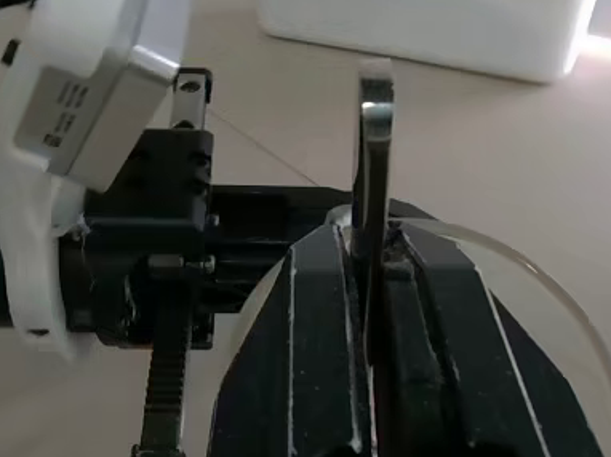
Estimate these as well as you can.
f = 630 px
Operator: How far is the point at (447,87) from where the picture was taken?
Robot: roughly 43.4 centimetres
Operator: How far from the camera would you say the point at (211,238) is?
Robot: roughly 17.5 centimetres
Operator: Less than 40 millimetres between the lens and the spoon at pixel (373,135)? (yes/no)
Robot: no
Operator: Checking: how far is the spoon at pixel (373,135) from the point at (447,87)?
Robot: roughly 38.5 centimetres
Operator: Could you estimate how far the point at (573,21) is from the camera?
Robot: roughly 38.8 centimetres
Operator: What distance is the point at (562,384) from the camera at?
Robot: roughly 6.4 centimetres
